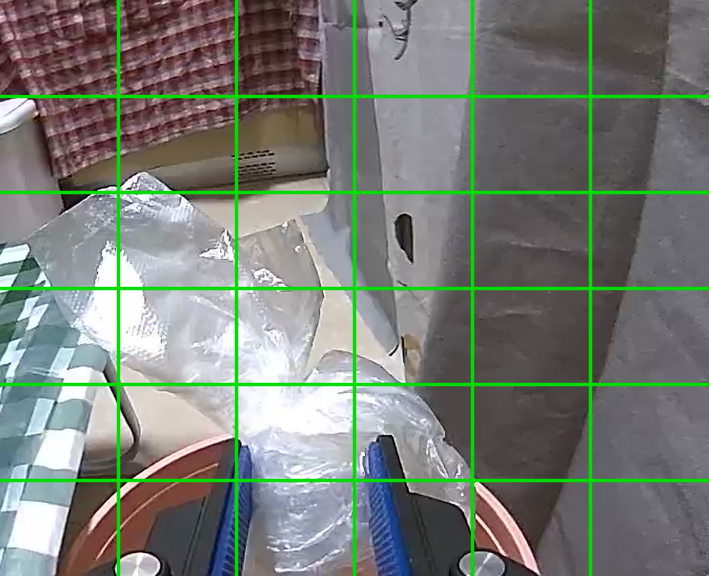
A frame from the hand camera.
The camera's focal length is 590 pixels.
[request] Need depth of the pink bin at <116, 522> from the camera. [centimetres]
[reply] 29.9 cm
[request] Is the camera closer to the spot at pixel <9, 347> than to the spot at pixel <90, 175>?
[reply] Yes
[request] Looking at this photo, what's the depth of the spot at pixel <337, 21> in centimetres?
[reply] 82.8 cm
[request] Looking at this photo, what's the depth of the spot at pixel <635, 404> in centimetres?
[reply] 27.8 cm
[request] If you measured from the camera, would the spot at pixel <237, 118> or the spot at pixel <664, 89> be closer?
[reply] The spot at pixel <664, 89>
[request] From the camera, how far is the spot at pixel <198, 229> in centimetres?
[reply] 14.8 cm
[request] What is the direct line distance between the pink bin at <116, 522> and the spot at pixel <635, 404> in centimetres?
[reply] 29.5 cm
